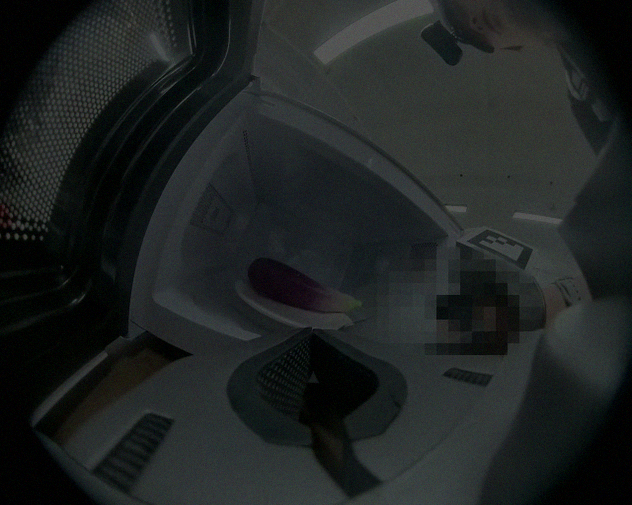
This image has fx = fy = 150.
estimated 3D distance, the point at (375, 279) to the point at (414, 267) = 83 mm
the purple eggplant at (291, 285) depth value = 158 mm
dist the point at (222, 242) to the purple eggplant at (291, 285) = 194 mm
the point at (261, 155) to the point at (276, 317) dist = 185 mm
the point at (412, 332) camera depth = 167 mm
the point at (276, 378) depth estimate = 63 mm
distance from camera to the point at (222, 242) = 261 mm
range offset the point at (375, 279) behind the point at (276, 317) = 134 mm
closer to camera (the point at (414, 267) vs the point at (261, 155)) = The point at (261, 155)
